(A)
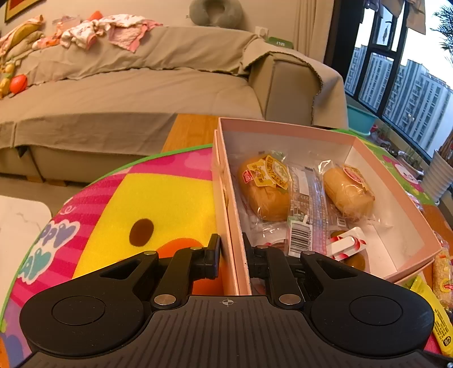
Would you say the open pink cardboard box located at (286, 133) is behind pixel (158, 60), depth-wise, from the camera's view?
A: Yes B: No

B

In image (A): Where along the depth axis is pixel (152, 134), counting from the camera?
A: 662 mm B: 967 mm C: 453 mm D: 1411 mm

A

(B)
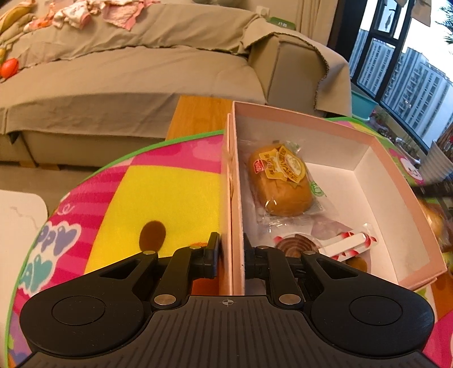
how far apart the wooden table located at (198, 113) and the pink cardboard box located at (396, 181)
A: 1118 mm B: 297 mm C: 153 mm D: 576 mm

B

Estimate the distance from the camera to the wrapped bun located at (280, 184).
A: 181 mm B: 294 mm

A

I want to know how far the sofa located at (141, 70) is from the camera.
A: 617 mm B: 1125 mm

A

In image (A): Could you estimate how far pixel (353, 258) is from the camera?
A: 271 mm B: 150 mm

B

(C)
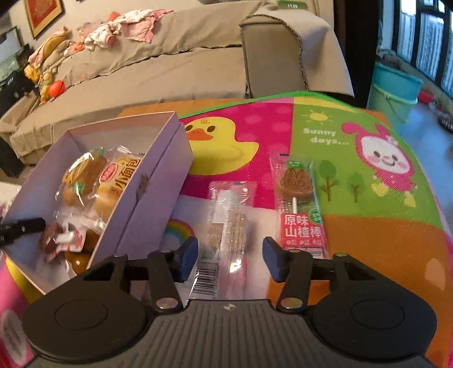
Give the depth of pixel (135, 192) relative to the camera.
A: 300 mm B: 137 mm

B

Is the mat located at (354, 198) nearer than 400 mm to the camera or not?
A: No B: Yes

B

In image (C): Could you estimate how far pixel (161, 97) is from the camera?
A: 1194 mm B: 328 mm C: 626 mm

C

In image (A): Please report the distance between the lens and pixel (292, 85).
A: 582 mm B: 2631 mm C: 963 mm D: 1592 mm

A

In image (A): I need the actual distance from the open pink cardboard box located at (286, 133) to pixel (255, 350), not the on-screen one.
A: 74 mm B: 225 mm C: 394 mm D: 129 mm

B

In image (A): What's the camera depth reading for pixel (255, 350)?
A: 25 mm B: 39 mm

B

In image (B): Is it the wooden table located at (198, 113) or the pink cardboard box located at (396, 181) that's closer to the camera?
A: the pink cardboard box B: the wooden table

A

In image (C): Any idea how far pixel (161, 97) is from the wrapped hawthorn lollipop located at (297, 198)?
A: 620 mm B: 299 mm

A

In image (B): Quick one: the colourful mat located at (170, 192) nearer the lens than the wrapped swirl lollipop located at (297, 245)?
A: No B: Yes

A

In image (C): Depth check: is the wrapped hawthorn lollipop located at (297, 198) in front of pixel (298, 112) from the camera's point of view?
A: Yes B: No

A

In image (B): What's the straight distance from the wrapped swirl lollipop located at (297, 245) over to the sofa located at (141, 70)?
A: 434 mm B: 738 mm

B

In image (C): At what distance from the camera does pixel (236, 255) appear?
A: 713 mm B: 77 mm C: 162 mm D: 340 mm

C

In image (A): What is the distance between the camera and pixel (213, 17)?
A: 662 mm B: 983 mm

B

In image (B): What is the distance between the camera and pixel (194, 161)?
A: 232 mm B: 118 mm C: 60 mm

A

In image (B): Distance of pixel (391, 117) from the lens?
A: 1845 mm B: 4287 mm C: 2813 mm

A

